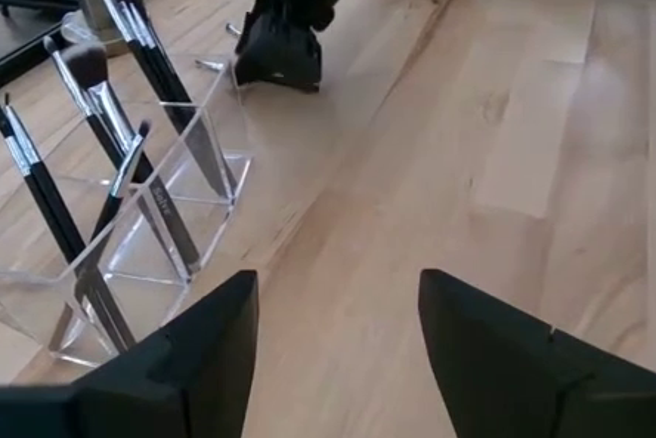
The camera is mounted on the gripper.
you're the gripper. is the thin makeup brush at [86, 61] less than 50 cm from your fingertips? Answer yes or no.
Yes
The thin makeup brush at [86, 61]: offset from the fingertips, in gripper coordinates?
13.0 cm left, 4.3 cm up and 18.3 cm forward
